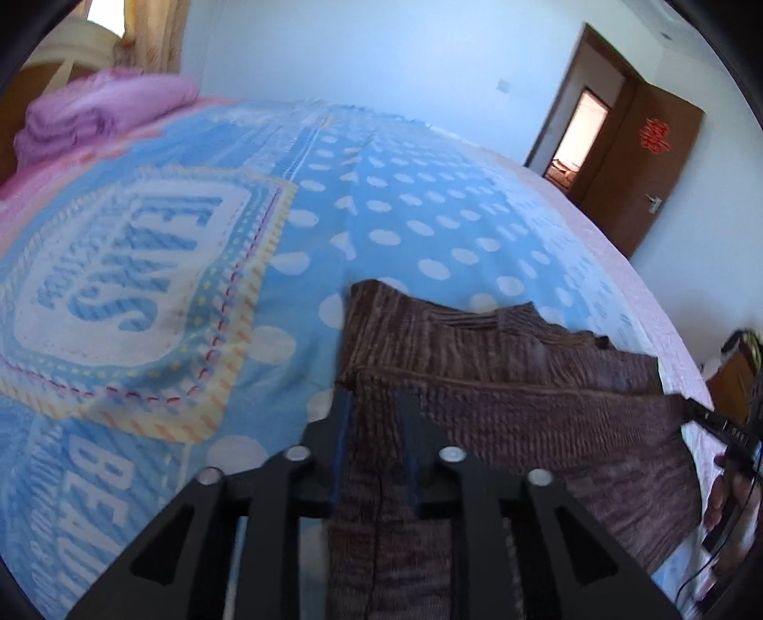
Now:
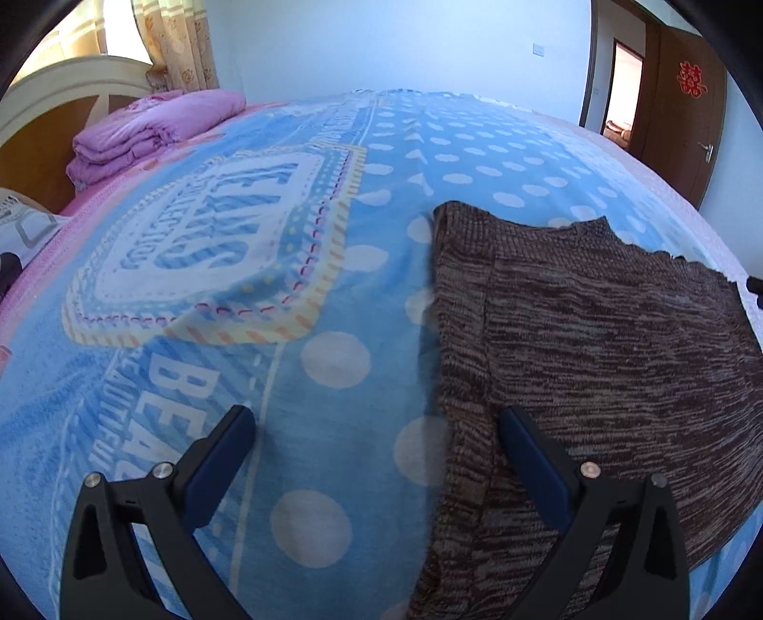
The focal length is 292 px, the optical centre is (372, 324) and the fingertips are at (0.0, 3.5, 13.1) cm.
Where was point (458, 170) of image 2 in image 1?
[387, 225]
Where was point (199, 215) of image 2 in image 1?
[116, 248]
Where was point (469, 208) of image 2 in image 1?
[388, 290]
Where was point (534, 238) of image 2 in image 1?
[451, 329]
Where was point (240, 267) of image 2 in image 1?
[149, 337]
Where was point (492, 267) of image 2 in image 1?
[400, 368]
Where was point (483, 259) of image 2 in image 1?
[392, 359]
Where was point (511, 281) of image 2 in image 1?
[417, 387]
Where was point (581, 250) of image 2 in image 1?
[499, 344]
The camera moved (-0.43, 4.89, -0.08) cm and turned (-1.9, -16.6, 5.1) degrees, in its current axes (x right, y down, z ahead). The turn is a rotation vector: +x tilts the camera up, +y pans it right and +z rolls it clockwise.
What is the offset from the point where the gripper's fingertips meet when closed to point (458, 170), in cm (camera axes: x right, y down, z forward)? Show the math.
Match in image 1: (387, 225)
Lens distortion: too large to triangulate
Depth ≈ 26.7 cm
Right of the camera ≈ 9.0 cm
Down from the camera ≈ -16.2 cm
Offset = (right, down, depth) - fingertips = (9.0, -16.2, 26.7) - (0.0, 3.5, 13.1) = (9.0, -19.7, 13.6) cm
Would the fingertips close on that exact spot? no
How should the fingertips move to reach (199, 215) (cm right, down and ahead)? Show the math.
Match in image 1: (116, 248)
Lens distortion: too large to triangulate
Depth ≈ 22.4 cm
Right of the camera ≈ -16.2 cm
Down from the camera ≈ -10.2 cm
Offset = (right, down, depth) - fingertips = (-16.2, -10.2, 22.4) - (0.0, 3.5, 13.1) = (-16.2, -13.7, 9.3) cm
Would the fingertips close on that exact spot? no
